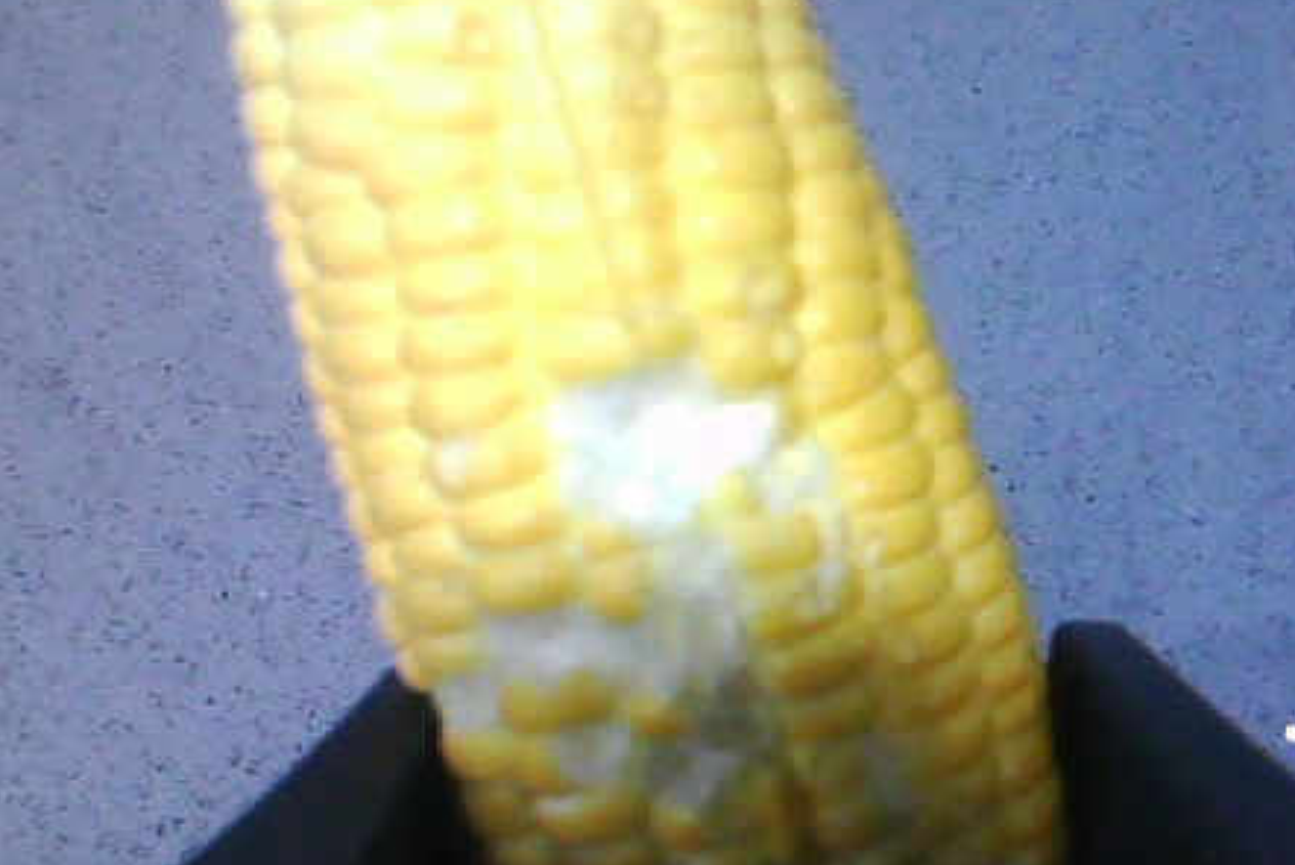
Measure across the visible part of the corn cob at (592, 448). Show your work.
Actual size ≈ 4.1 cm
Edges: (351, 521), (932, 346)
Size in pixels = √((932 - 351)² + (521 - 346)²) = 607 px
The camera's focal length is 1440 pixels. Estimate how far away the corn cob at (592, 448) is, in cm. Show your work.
Depth = focal length × actual size / size in pixels = 1440 × 4.1 / 607 = 9.7 cm
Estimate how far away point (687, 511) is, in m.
0.09
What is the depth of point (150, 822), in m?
0.41
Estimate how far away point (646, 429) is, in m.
0.09
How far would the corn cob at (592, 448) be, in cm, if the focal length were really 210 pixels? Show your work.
Depth = focal length × actual size / size in pixels = 210 × 4.1 / 607 = 1.4 cm
